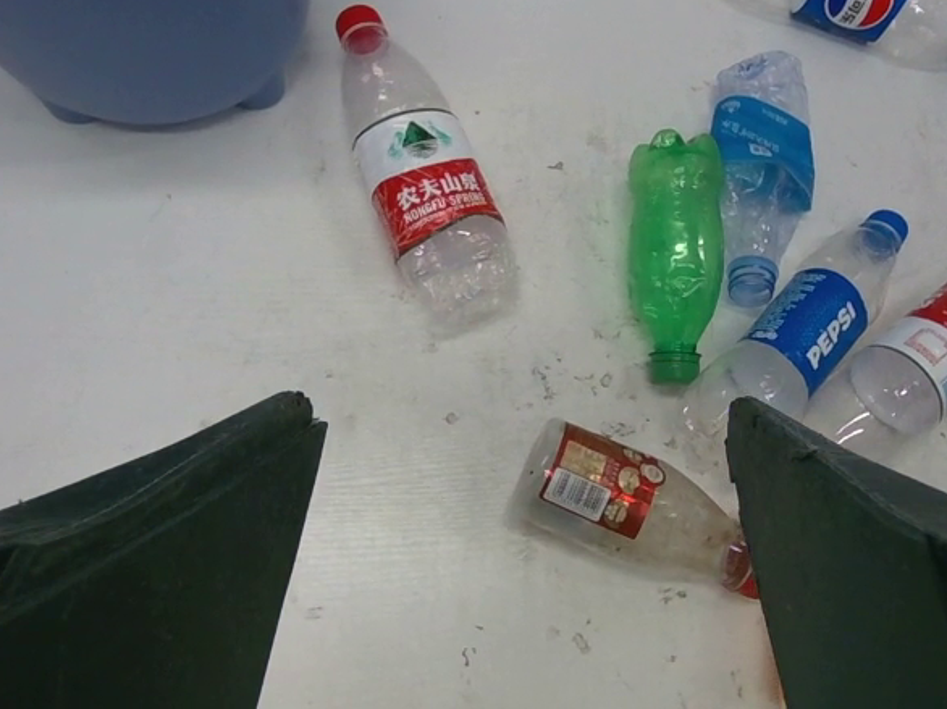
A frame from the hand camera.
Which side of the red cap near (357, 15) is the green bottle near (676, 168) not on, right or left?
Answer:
Left.
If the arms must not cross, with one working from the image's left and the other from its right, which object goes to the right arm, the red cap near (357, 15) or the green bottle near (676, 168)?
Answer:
The green bottle.
